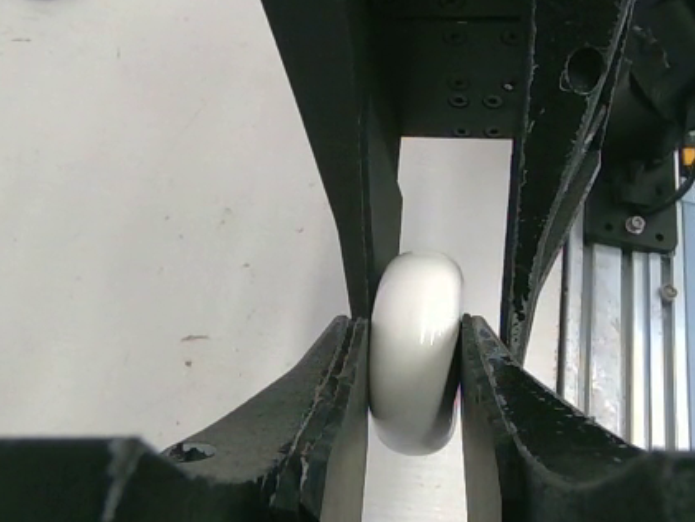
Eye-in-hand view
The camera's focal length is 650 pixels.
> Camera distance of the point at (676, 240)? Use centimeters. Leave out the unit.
45.6
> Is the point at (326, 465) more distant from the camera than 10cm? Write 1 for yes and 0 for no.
0
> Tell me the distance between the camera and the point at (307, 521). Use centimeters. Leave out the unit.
7.0
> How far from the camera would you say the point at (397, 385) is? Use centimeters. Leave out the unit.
13.6
